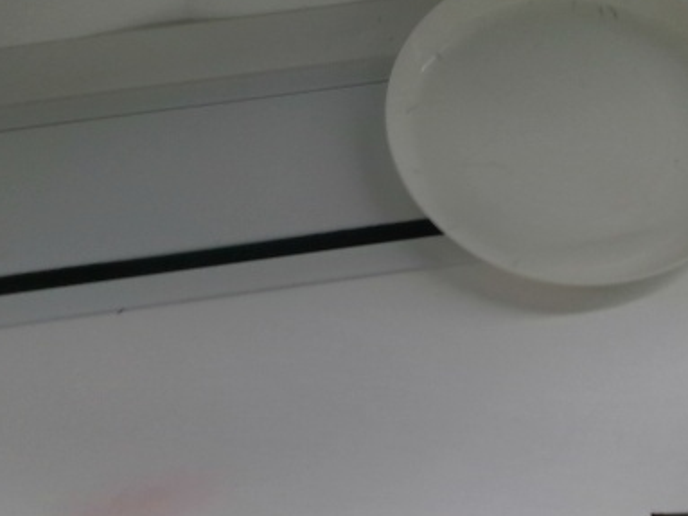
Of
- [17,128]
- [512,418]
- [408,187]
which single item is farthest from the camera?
[17,128]

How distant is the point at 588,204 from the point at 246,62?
0.207m

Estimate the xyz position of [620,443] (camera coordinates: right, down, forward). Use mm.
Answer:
(128, 86, 371)

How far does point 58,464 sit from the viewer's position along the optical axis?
0.399 meters

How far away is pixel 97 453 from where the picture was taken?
0.399 meters

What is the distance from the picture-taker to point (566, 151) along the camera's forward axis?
426 mm

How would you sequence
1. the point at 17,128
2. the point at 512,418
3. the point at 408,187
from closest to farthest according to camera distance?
the point at 512,418, the point at 408,187, the point at 17,128

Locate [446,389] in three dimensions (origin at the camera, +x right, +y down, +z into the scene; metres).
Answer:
(0.049, 0.063, 0.390)

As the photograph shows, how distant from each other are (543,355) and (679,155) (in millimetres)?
129

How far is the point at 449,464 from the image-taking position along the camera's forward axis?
37.6 centimetres

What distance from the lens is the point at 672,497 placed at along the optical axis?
36.0cm

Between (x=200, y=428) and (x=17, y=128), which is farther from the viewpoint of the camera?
(x=17, y=128)

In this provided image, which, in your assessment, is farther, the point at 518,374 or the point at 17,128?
the point at 17,128

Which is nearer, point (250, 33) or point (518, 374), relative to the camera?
point (518, 374)

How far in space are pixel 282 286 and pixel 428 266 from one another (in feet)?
0.248

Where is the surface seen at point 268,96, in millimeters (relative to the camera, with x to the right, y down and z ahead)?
(-42, -91, 461)

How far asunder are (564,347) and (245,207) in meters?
0.182

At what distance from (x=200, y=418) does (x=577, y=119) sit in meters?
0.249

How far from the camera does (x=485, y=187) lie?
1.398 ft

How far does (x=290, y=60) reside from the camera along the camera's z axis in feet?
1.530

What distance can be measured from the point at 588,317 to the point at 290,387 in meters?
0.150

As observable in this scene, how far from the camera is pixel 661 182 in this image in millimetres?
413

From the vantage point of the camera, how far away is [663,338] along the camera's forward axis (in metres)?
0.386
